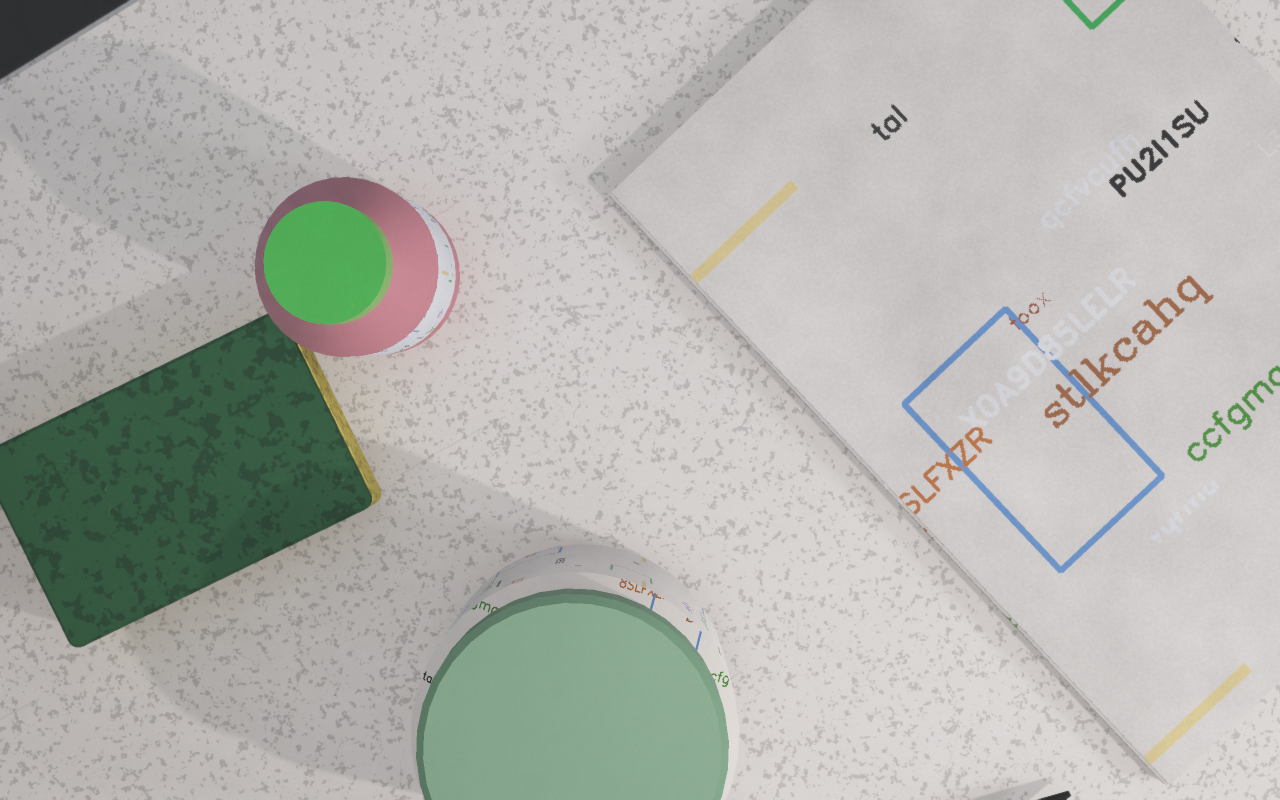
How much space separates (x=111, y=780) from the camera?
0.598m

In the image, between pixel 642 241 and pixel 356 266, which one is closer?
pixel 356 266

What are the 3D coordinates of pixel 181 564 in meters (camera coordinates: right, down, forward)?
(-0.130, 0.047, 0.568)

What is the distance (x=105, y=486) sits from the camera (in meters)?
0.568

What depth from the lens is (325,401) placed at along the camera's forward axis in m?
0.572

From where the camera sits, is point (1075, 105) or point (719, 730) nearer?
point (719, 730)

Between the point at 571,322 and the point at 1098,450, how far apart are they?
0.159 m

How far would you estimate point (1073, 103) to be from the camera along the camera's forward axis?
1.908 feet

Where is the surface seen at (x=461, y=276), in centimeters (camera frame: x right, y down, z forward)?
(-5.3, -3.7, 59.3)

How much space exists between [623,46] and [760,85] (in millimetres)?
43

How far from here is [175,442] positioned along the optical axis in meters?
0.567

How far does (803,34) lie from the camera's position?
58.1cm

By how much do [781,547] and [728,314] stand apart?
0.072 metres

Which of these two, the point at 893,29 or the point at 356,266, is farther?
the point at 893,29

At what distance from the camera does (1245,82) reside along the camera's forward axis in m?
0.581

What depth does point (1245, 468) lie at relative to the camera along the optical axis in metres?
0.585

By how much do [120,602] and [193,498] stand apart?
3.6 cm

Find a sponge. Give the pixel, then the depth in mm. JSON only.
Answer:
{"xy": [181, 479], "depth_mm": 568}
